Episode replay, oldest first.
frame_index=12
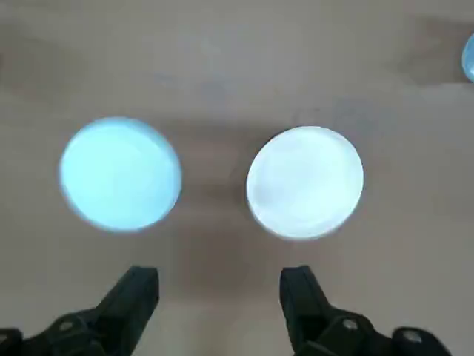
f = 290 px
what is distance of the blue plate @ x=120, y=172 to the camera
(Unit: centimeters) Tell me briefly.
41.4 centimetres from the camera.
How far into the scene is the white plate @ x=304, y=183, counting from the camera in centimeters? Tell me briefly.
I'd estimate 46.2 centimetres.
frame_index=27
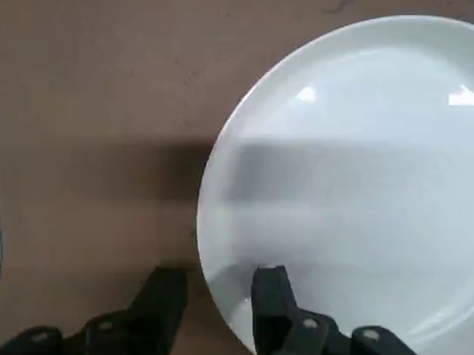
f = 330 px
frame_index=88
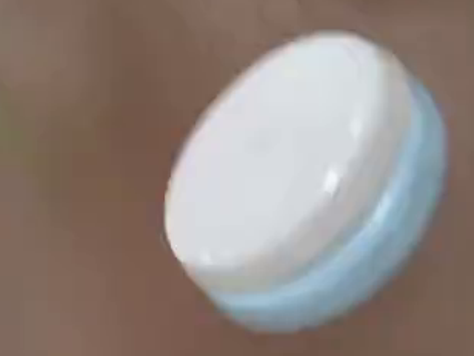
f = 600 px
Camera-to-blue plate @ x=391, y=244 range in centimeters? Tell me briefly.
Roughly 28.8 centimetres from the viewpoint.
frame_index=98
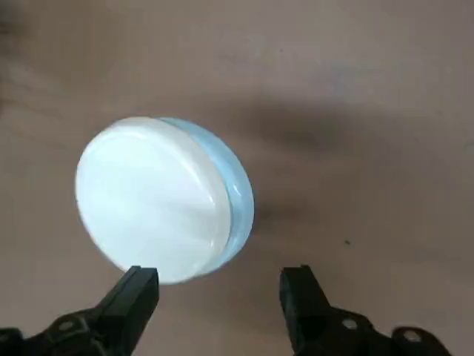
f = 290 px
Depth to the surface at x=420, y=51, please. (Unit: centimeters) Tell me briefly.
Estimated at 22.5 centimetres.
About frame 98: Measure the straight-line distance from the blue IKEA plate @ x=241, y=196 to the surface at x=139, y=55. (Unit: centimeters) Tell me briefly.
Approximately 16.6 centimetres.
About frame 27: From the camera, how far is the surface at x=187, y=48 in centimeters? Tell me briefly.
The surface at x=187, y=48 sits about 15.1 centimetres away.
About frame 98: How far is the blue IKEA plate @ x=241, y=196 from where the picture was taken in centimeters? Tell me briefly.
It's about 27.7 centimetres away.
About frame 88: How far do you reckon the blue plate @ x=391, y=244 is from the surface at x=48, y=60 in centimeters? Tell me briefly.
Roughly 59.4 centimetres.
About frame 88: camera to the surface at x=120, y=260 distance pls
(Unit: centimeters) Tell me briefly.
I'd estimate 45.4 centimetres.
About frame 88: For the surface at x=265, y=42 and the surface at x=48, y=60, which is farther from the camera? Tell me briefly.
The surface at x=48, y=60.
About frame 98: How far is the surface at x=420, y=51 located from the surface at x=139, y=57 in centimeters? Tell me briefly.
Around 24.5 centimetres, point to point.
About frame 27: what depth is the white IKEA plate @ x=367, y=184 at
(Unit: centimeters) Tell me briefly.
The camera is 16.3 centimetres from the white IKEA plate @ x=367, y=184.
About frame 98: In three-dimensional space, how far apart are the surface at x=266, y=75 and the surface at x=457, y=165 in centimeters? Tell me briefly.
It comes to 18.4 centimetres.
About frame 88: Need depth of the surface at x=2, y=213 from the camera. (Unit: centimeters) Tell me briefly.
Somewhere near 64.2 centimetres.
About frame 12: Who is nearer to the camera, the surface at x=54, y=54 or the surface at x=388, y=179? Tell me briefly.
The surface at x=54, y=54 is nearer the lens.
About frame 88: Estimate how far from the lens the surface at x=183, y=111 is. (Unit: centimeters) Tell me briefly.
About 49.2 centimetres from the camera.
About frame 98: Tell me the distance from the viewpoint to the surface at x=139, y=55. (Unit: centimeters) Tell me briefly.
I'd estimate 27.1 centimetres.
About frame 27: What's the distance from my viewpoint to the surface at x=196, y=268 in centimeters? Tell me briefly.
The depth is 17.1 centimetres.
